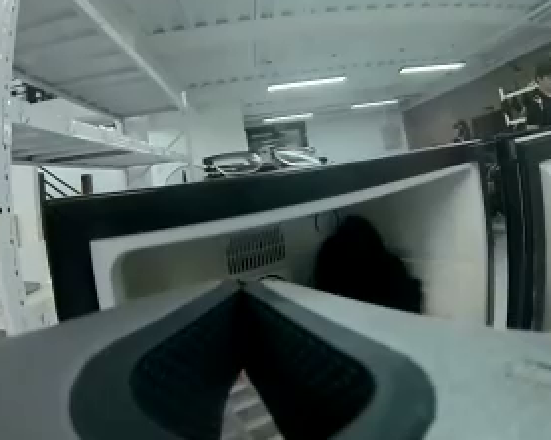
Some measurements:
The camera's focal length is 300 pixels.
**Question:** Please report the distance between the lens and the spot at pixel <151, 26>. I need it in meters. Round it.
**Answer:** Somewhere near 2.43 m.

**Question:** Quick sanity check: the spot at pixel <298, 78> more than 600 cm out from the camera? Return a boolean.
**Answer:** false

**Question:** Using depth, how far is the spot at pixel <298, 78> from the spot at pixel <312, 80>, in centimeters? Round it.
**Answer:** 23 cm or so.

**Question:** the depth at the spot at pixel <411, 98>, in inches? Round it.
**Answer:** Close to 176 in.

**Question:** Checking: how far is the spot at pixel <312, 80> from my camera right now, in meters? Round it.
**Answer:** I'd say 3.92 m.

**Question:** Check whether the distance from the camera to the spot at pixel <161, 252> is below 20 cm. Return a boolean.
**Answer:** false

